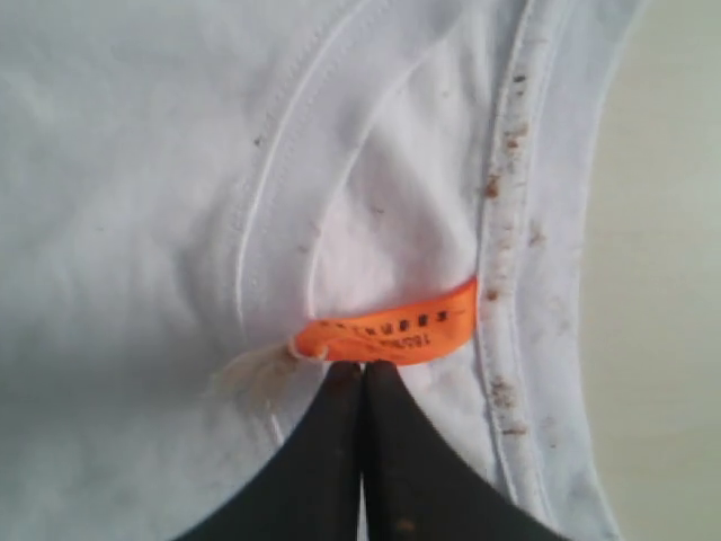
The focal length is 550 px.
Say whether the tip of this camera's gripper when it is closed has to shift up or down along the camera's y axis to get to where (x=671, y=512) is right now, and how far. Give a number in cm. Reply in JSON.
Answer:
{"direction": "down", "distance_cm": 4.1}

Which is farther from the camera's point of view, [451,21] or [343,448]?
[451,21]

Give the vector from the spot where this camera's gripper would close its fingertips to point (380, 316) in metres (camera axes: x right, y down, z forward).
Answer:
(0.004, -0.017, 0.015)

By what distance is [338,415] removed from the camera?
0.301 feet

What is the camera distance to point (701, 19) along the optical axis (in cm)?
12.7

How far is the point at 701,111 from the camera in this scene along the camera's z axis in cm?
13.2

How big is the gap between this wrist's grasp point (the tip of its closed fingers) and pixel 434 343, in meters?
0.026

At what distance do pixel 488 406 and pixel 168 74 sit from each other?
0.110 metres

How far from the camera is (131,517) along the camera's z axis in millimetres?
142

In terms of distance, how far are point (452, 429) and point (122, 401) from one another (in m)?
0.083

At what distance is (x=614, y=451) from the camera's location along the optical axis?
6.02 inches

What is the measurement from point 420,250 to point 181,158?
2.31 inches

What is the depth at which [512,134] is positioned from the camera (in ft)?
0.424

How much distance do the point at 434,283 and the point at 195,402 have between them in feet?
0.217

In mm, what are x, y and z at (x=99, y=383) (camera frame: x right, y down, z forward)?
(-62, 32, 134)

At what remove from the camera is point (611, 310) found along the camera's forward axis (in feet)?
0.468

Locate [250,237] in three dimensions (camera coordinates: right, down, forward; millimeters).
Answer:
(-25, -3, 129)

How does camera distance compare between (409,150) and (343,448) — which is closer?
(343,448)

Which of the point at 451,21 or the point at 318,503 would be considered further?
the point at 451,21

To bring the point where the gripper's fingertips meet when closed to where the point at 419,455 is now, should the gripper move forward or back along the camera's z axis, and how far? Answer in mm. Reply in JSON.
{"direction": "back", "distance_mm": 40}

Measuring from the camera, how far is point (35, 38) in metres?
0.116

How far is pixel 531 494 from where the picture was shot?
151 mm

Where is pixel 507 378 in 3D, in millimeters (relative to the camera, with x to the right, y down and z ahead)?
(38, 33, 142)

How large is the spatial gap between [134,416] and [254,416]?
0.095 ft

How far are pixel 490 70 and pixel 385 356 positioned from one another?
71 mm
